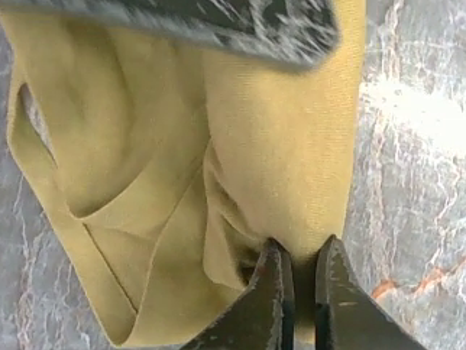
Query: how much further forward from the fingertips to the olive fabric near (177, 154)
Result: About 0.025 metres along the axis.
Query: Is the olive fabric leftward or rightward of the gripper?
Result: left
